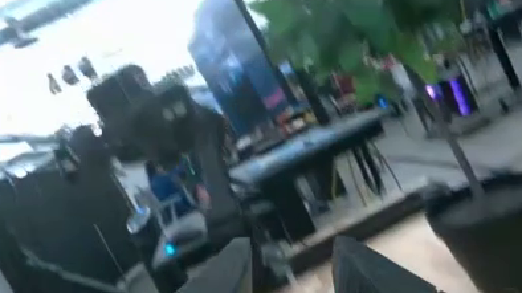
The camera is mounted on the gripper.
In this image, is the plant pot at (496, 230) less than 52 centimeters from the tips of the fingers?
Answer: yep
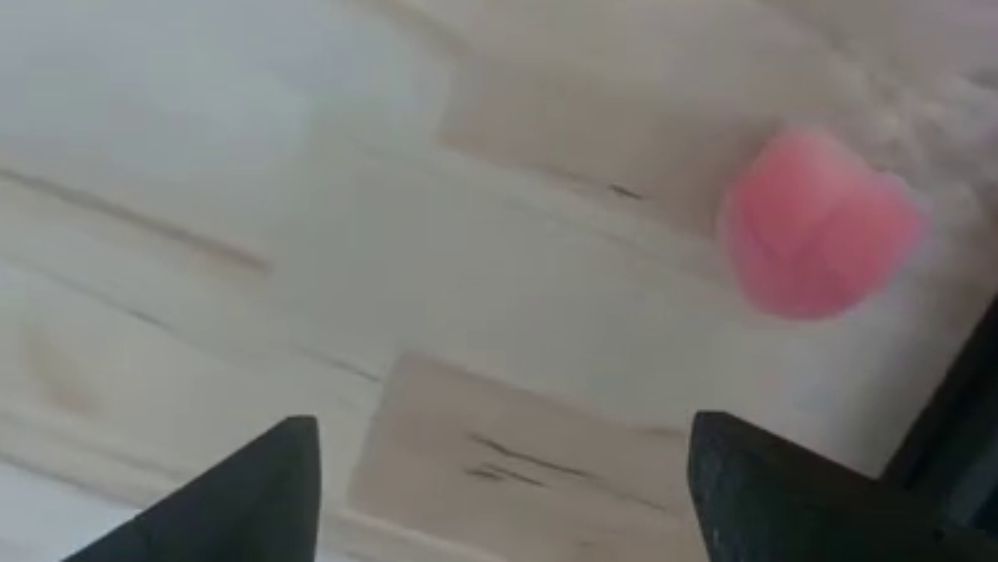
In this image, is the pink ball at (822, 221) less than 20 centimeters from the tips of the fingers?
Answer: yep
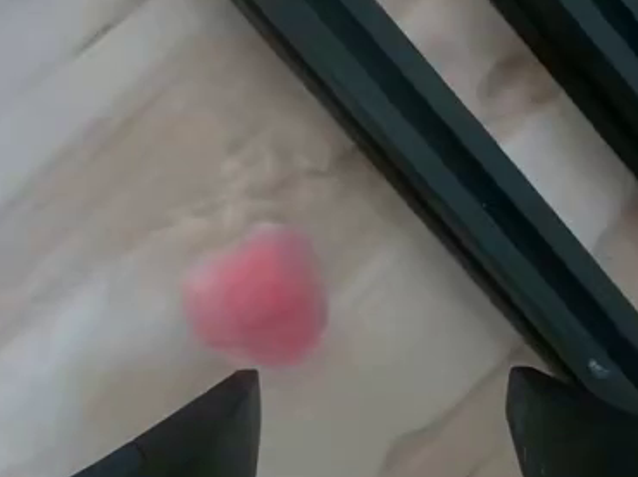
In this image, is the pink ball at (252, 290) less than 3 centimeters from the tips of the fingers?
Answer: nope
